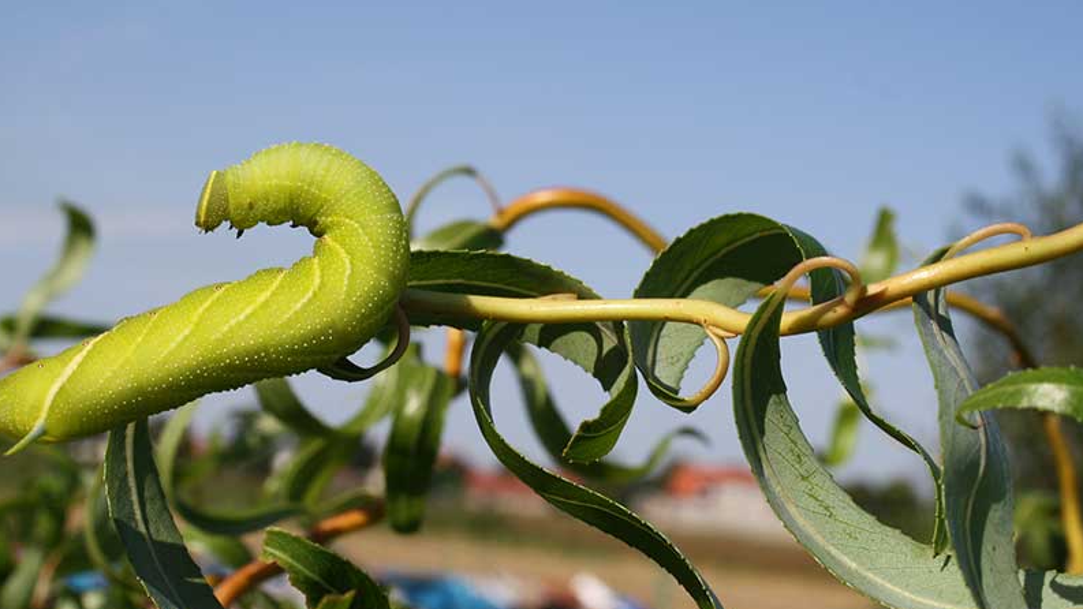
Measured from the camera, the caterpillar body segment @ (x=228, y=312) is 19 centimetres away.
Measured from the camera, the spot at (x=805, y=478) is 20 centimetres away.
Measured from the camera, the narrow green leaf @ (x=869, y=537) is 20 centimetres away.
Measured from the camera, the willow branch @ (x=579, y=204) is 28 centimetres away.
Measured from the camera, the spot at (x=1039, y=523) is 35 centimetres away.
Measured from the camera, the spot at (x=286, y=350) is 19 centimetres away.
